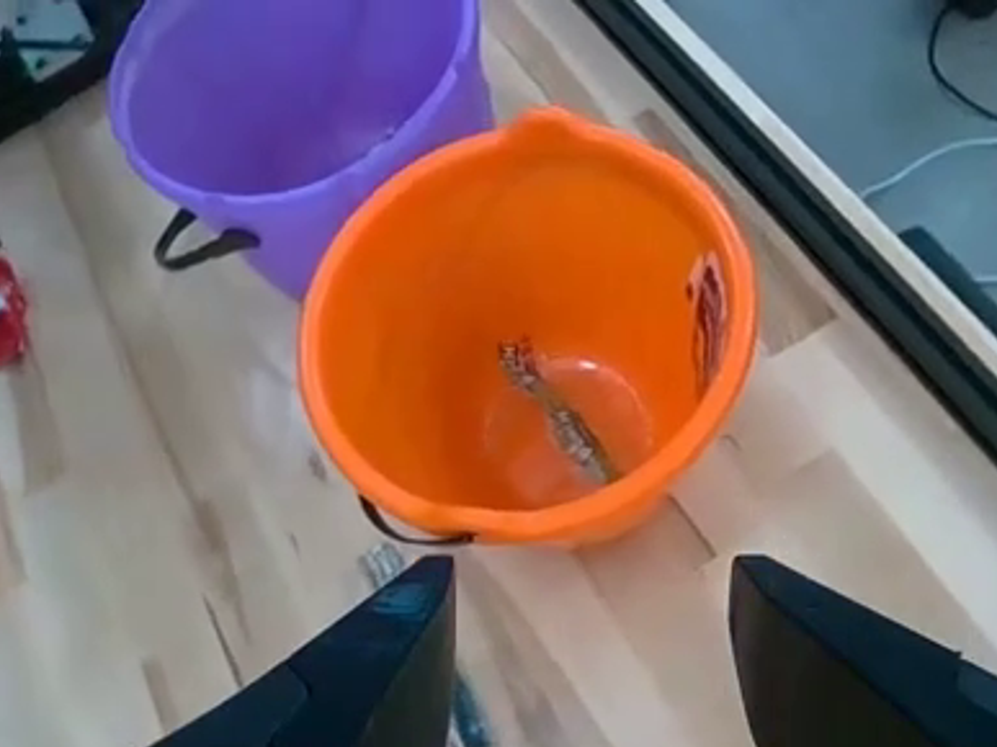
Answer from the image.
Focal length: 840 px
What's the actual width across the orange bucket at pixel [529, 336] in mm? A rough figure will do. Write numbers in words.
One hundred sixty-two millimetres.
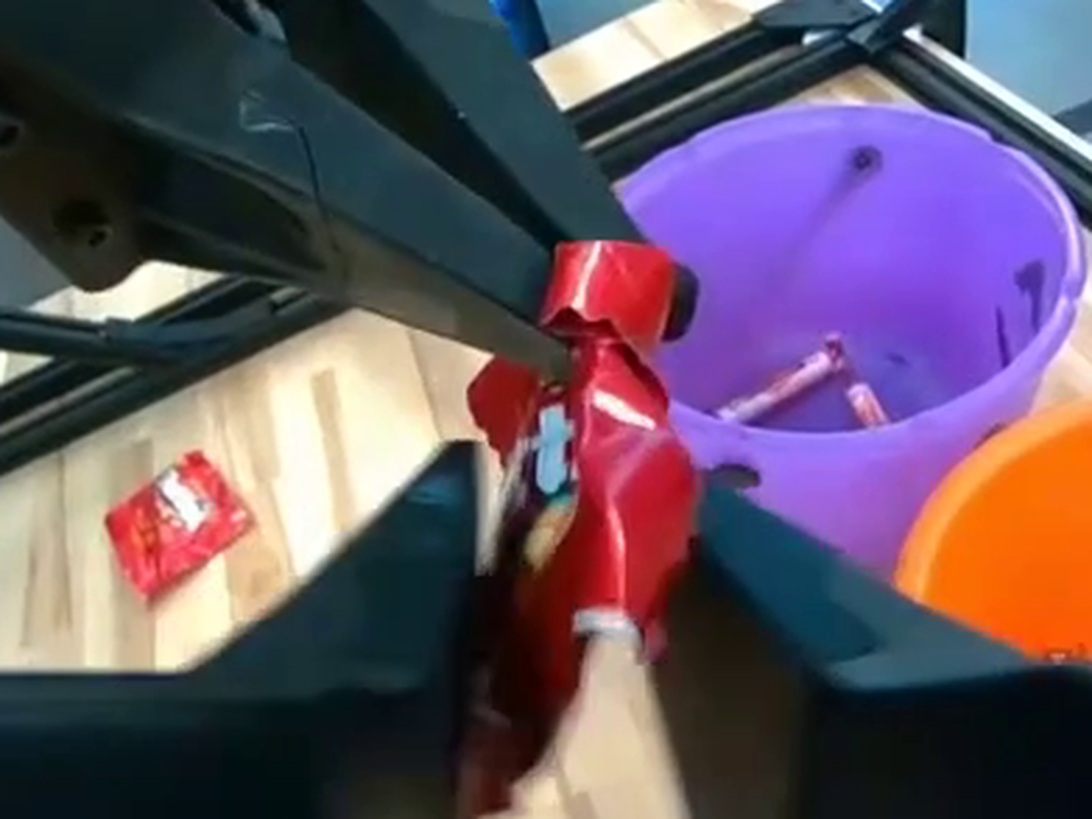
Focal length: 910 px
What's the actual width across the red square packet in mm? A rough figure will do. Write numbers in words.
Seventy-six millimetres.
